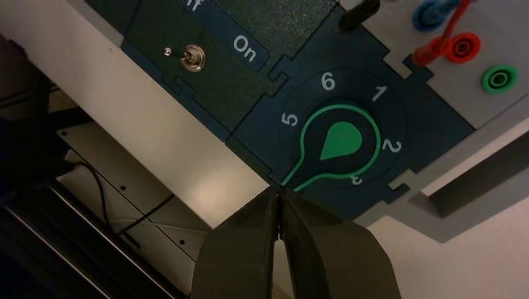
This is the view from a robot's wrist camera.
(1) What is the depth value of the green teardrop-shaped pointer knob seen at (337, 145) (cm)?
Solution: 14.2 centimeters.
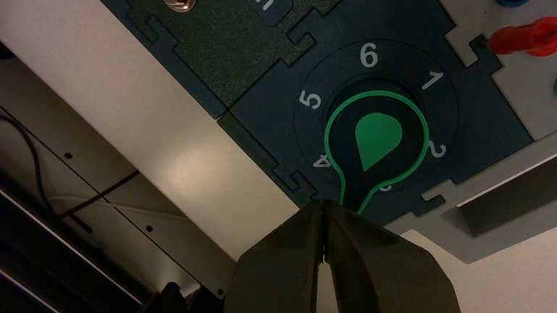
(2) What is the depth value of the knob seen at (377, 139) (cm)?
Solution: 12.5 centimeters.
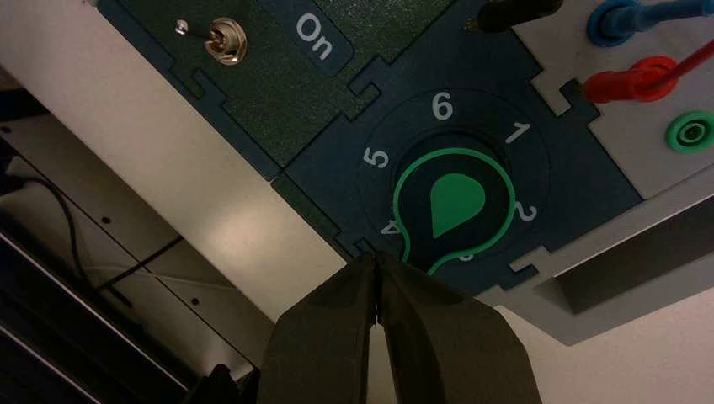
(3) What is the depth value of the green teardrop knob seen at (455, 205) (cm)?
Solution: 12.5 centimeters.
